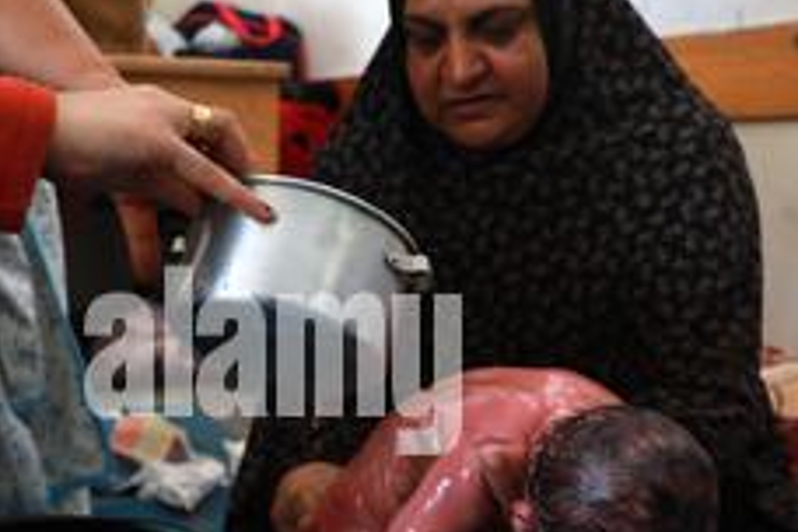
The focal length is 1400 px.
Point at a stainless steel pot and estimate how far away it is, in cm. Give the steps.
Position in the image: (302, 246)
Opposite edges: (187, 246), (428, 260)
Size in the image = √((428 - 187)² + (260 - 246)²) = 241 px
Actual size ≈ 18.1 cm
Depth = focal length × actual size / size in the image = 1400 × 18.1 / 241 = 105.1 cm
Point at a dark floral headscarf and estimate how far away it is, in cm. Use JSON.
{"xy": [600, 271], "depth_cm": 131.4}
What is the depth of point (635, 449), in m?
0.990
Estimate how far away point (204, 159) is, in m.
1.044
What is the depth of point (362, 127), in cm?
143.6
